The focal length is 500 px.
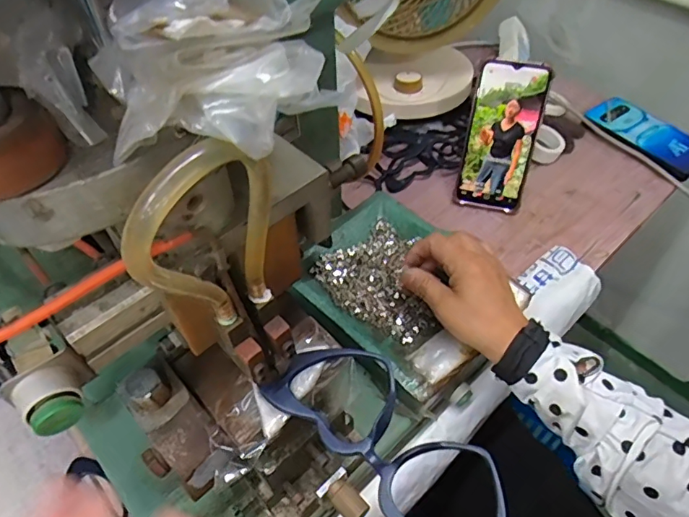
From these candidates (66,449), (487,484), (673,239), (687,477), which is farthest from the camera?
(673,239)

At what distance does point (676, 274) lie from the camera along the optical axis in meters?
1.00

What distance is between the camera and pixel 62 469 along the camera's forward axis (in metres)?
0.43

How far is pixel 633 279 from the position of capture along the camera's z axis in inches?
43.59

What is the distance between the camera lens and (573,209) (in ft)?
2.04

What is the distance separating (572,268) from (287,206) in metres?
0.43

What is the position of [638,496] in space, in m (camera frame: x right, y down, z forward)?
(0.209, 0.169, 0.354)

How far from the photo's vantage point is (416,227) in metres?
0.51

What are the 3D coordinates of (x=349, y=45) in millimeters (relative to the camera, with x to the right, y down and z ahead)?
(3, -143, 334)

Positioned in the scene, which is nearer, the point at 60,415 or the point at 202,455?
the point at 60,415

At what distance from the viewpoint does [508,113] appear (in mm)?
561

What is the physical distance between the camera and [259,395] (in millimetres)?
273

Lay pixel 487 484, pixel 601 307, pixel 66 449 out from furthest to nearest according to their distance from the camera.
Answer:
1. pixel 601 307
2. pixel 487 484
3. pixel 66 449

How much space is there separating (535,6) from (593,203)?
0.59 meters

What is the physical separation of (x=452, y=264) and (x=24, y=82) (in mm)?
312

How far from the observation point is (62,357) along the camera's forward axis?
0.20 metres

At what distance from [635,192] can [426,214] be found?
267mm

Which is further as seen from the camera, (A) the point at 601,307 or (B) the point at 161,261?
(A) the point at 601,307

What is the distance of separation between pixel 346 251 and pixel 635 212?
38.0 cm

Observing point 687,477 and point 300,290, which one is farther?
point 300,290

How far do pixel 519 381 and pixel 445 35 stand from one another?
1.466 ft

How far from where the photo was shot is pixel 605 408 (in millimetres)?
357

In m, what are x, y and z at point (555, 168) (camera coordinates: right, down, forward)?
(0.278, -0.119, 0.657)
